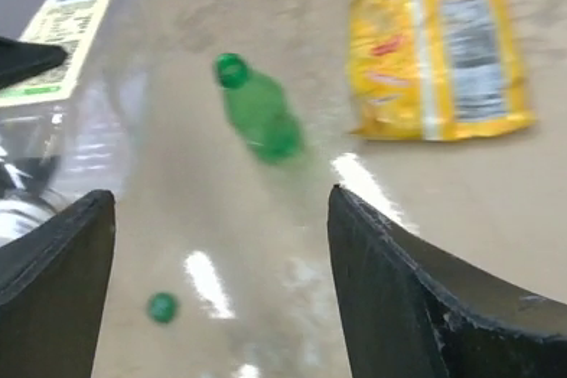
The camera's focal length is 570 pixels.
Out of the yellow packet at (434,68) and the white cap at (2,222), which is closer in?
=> the white cap
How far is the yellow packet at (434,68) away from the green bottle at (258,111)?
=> 0.195 meters
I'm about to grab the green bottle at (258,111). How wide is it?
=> 0.058 meters
